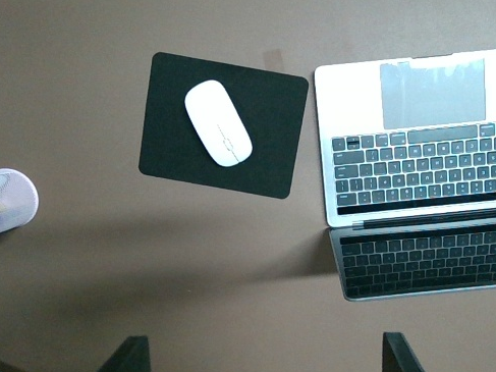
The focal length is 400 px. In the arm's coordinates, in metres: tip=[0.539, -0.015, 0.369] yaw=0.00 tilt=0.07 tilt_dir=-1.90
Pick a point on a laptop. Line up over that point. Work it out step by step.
Laptop: pixel (436, 143)
Where the gripper would land: (292, 197)
Error right in the picture ≈ 0.192 m
Error up in the picture ≈ 0.070 m
Picture right, in the arm's axes = (cos(yaw), sin(yaw)) = (cos(0.00), sin(0.00)) = (1.000, 0.000)
Picture up, in the arm's axes = (-sin(yaw), cos(yaw)) = (0.000, 1.000)
Move = error right × picture right + error up × picture up = 0.192 × (1.000, 0.000) + 0.070 × (0.000, 1.000) = (0.192, 0.070) m
New position = tip + move = (0.539, -0.015) + (0.192, 0.070) = (0.731, 0.055) m
Length of the move = √(0.192² + 0.070²) = 0.204 m
Lined up before the move (within 0.02 m)? 0.204 ≥ 0.02, so no
